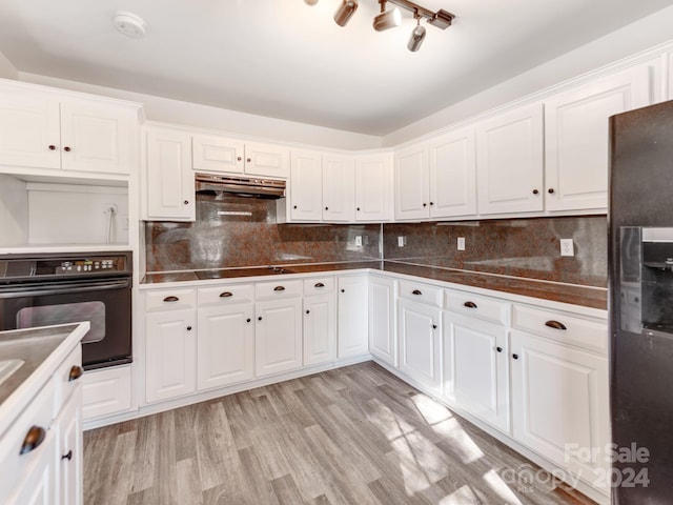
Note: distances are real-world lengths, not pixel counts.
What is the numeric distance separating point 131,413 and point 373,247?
276 cm

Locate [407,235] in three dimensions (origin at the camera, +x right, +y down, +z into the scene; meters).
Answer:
(0.79, -0.19, 3.45)

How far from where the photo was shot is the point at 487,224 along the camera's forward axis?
257cm

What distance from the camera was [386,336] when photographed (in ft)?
9.21

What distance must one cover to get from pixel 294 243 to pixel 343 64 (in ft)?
5.73

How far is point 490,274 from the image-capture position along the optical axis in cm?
252

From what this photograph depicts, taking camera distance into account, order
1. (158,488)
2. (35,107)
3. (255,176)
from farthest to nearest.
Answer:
(255,176), (35,107), (158,488)

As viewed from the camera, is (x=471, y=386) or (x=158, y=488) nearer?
(x=158, y=488)

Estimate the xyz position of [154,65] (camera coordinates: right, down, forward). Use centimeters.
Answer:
(-129, -132, 220)

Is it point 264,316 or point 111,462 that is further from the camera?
point 264,316

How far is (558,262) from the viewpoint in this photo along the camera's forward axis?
2.08m

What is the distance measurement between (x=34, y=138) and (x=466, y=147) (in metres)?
2.84

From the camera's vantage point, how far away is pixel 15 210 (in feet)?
6.86

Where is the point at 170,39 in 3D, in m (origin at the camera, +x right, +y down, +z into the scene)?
(-1.02, -1.31, 1.91)

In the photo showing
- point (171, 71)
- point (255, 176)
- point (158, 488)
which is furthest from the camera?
point (255, 176)

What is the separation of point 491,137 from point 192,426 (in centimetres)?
282

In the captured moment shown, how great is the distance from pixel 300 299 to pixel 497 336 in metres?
1.53

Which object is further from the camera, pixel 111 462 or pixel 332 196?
pixel 332 196

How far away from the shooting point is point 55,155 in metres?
1.92

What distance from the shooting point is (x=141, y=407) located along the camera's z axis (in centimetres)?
217

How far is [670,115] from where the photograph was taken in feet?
3.28

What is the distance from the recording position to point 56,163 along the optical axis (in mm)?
1923

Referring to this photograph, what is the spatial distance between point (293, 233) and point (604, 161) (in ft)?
8.30
